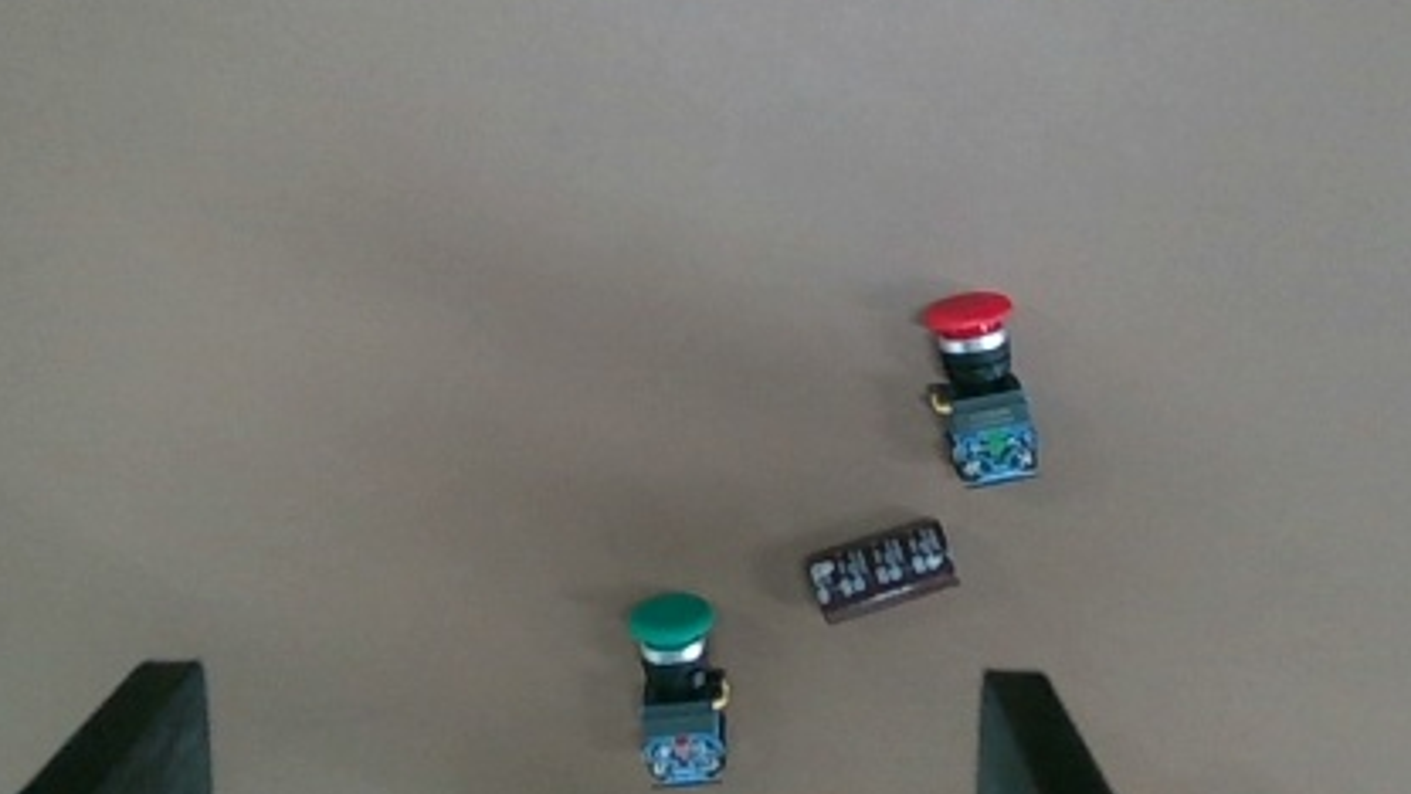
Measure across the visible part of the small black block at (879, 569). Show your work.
Real size ≈ 6.1 cm
Opposite edges: (813, 590), (946, 549)
Size in the image = √((946 − 813)² + (590 − 549)²) = 139 px
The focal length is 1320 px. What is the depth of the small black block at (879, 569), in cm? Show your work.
Depth = focal length × real size / size in the image = 1320 × 6.1 / 139 = 57.9 cm
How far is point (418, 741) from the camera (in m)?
0.61
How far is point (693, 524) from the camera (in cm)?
59.6
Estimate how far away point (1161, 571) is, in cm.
58.8
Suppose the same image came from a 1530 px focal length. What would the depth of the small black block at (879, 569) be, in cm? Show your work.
Depth = focal length × real size / size in the image = 1530 × 6.1 / 139 = 67.1 cm
